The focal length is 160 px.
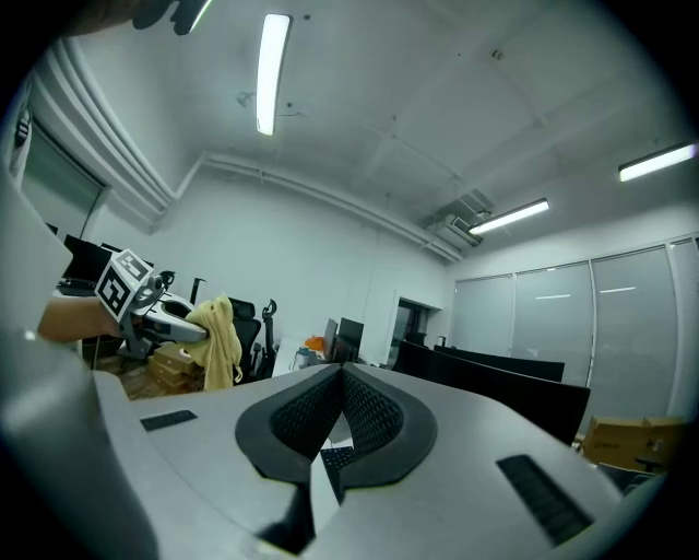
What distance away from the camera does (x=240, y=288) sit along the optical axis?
6.739 feet

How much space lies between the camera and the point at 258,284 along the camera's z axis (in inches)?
84.14

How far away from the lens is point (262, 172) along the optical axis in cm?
190.1

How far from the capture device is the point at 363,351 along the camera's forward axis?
251.1 cm

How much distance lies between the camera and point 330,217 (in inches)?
102.11

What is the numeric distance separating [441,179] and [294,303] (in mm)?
2940

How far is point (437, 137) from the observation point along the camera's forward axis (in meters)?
1.58

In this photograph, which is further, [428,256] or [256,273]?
[428,256]

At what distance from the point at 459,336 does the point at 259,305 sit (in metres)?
3.39

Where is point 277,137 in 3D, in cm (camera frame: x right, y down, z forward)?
(-99.5, -204.4, 180.2)

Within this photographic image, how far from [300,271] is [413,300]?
2.05 meters

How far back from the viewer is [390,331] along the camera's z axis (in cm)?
270.7

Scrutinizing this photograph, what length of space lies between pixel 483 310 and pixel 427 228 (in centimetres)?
185.3

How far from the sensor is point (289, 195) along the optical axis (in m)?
2.42

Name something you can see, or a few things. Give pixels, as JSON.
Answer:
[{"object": "monitor", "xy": [493, 383]}]

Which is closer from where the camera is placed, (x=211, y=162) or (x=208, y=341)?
(x=208, y=341)

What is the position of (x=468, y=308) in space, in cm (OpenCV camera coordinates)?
(220.2, 51.4, 261.7)

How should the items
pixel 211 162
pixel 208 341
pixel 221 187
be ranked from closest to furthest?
pixel 208 341 < pixel 211 162 < pixel 221 187
